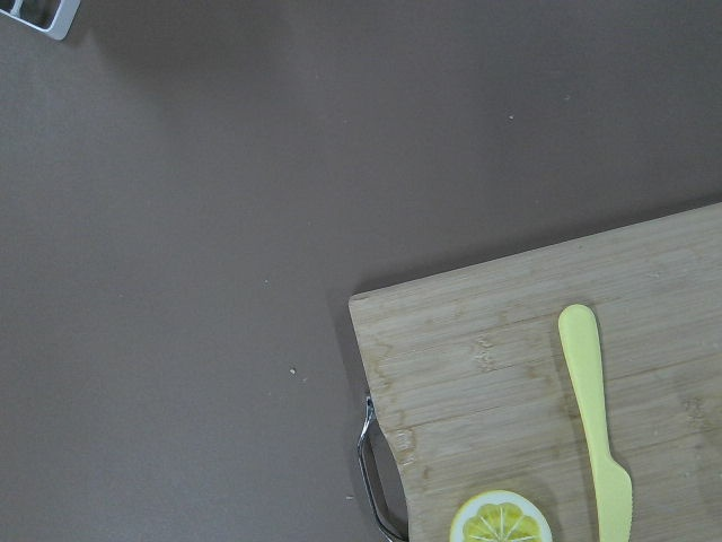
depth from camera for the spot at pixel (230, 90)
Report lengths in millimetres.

322 mm from the camera.

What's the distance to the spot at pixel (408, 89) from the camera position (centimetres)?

Estimated at 31.9 cm.

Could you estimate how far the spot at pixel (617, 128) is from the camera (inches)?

The camera is 12.5 in from the spot at pixel (617, 128).

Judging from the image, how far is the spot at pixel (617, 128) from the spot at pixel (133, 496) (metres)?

Looks like 0.384 m.

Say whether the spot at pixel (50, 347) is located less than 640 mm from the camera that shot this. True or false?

True

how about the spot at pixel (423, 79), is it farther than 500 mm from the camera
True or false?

False

